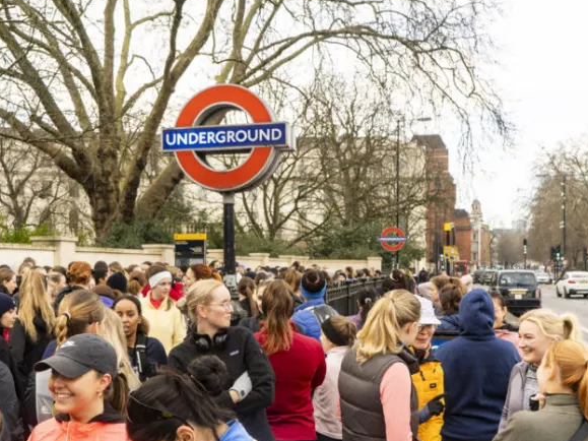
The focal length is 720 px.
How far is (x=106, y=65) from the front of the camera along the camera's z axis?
19297 mm

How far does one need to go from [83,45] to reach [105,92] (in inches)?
86.4

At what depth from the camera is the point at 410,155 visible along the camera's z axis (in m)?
33.4

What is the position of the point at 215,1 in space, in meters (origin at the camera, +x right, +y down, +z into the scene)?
(-1.93, -5.34, 17.89)

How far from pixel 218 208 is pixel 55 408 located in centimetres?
3926

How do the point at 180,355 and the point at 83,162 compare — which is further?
the point at 83,162

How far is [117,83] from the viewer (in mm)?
21705

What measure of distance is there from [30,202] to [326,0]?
1131 inches

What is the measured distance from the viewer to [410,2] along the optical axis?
14.9 meters

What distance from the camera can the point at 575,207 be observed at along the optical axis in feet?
263

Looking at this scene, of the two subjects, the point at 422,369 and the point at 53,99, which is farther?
the point at 53,99

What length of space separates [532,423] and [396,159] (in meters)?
31.4

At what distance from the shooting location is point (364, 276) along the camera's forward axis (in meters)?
16.7

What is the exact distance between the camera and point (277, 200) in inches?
1444

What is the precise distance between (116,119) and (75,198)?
31.4 metres

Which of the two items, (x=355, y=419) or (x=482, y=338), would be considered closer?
(x=355, y=419)

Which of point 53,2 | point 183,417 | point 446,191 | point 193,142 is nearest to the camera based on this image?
point 183,417

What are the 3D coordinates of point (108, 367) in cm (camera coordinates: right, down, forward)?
(-72, 57, 274)

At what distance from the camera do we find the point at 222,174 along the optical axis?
5.42 m

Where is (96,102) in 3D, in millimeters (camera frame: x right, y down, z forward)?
(-5041, -3027, 18358)

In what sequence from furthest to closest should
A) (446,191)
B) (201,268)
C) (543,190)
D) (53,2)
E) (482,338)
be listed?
(543,190)
(446,191)
(53,2)
(201,268)
(482,338)

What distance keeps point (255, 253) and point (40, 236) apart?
12.6 m

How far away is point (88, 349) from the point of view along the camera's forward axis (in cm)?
271
